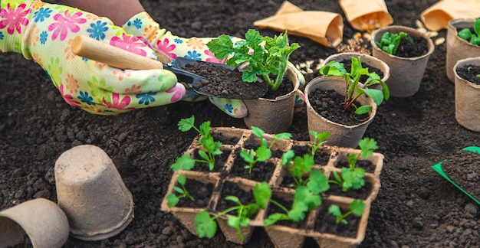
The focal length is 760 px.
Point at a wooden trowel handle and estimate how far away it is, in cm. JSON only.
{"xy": [111, 54], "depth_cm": 72.1}
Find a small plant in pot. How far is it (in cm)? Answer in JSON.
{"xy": [268, 70], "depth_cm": 79.5}
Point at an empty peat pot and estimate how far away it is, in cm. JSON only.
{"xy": [92, 194], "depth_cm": 71.5}
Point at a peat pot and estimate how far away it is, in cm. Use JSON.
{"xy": [330, 125], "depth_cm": 78.4}
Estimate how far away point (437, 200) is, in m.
0.784
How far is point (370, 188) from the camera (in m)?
0.718
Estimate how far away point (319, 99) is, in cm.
82.3
